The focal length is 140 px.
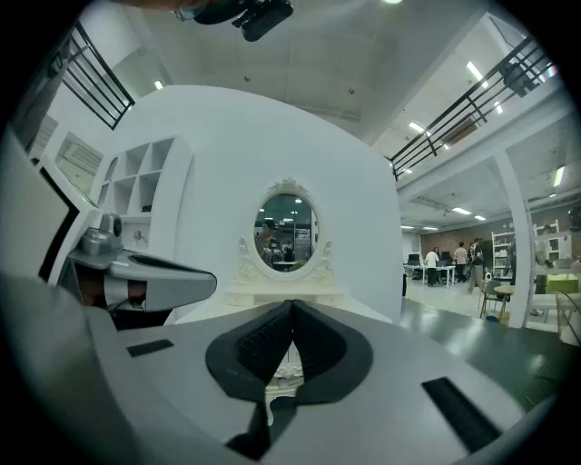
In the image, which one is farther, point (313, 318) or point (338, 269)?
point (338, 269)

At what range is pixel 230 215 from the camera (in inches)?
39.68

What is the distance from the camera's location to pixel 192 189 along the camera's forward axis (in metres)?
1.007

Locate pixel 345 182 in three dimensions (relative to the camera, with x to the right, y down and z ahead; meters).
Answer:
(0.471, -0.462, 1.134)

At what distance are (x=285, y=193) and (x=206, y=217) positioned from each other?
2.189 feet

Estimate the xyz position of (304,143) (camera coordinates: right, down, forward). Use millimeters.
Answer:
(113, -857, 1151)

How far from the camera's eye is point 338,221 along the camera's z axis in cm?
107.1

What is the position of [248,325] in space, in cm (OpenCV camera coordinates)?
(-2.5, 5.2, 6.7)

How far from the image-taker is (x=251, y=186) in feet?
3.432

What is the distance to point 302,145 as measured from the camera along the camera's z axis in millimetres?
1144

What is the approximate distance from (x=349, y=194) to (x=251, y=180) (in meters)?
0.849

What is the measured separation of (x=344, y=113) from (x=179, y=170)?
5.626m

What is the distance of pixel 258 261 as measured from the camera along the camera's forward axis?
95.1 centimetres

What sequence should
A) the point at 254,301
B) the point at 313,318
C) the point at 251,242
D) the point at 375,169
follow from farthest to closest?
the point at 375,169 → the point at 251,242 → the point at 254,301 → the point at 313,318

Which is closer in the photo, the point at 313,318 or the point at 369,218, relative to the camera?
the point at 313,318

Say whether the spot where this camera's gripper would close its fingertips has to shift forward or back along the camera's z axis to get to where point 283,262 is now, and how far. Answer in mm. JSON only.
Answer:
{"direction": "forward", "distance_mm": 874}

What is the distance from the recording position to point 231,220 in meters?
1.005

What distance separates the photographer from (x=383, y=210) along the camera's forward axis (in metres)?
1.139

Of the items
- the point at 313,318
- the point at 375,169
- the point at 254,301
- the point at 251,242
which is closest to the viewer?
the point at 313,318

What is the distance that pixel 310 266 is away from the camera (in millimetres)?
973

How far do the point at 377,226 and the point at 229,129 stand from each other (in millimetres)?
1698

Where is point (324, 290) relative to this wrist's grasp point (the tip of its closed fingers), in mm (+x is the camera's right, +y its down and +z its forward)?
(217, 319, 747)

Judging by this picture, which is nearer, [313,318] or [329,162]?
[313,318]

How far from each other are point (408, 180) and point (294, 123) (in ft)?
9.936

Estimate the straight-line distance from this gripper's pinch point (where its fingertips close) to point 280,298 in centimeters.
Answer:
72.8

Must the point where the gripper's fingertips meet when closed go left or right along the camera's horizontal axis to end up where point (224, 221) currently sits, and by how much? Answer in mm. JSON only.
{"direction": "left", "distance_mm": 523}

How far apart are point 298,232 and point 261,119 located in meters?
1.226
